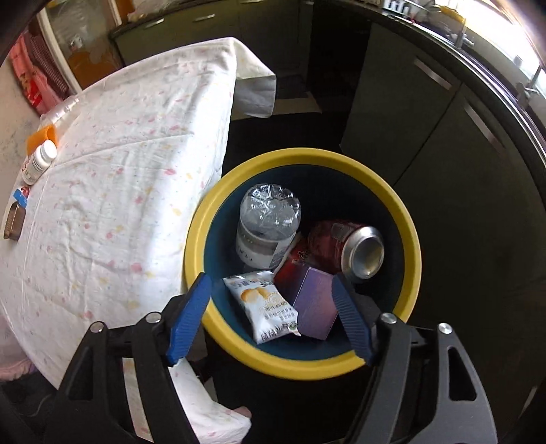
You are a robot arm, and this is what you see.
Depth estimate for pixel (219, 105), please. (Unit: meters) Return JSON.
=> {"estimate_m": 0.218}
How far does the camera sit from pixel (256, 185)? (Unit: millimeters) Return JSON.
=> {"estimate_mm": 216}
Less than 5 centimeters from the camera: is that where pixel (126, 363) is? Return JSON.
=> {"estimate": false}
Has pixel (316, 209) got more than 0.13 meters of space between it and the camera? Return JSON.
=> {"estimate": true}
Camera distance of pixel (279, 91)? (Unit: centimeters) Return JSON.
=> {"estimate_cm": 125.7}
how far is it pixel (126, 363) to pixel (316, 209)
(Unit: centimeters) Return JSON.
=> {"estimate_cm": 27.4}
